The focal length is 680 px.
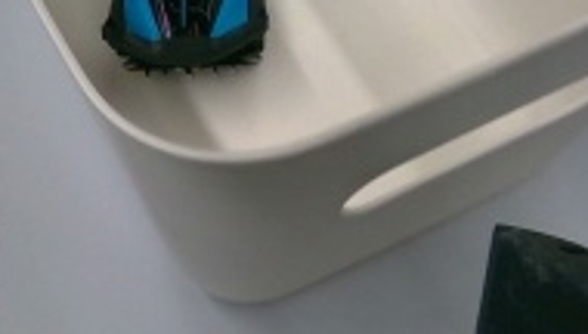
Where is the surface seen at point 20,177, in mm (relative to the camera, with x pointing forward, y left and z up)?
(283, 121, -4)

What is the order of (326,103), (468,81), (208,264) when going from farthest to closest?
(326,103) → (208,264) → (468,81)

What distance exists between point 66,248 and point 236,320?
0.254ft

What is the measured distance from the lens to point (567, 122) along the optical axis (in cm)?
23.7

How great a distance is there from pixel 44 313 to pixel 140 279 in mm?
42

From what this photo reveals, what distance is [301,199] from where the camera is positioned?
0.164 metres

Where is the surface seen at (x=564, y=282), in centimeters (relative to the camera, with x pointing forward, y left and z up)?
(8.8, -3.2, -1.4)

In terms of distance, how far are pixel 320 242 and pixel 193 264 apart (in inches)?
2.06

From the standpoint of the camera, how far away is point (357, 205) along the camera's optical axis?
0.197m

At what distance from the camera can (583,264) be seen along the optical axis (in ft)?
0.299

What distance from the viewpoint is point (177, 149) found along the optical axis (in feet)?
0.429

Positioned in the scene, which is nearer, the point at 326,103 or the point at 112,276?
the point at 112,276

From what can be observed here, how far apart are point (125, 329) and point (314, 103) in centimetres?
12.7

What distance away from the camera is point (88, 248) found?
0.271 metres

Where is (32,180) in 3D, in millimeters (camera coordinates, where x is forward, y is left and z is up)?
(283, 115, -6)

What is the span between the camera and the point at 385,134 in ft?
0.499

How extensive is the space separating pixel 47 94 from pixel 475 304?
20.4 cm

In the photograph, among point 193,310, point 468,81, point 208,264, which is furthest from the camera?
point 193,310

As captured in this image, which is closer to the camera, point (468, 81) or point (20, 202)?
point (468, 81)

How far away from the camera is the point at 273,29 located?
32.1 centimetres

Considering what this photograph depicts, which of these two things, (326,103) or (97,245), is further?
(326,103)

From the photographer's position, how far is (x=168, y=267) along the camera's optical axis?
270mm

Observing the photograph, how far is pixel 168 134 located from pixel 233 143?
29 millimetres
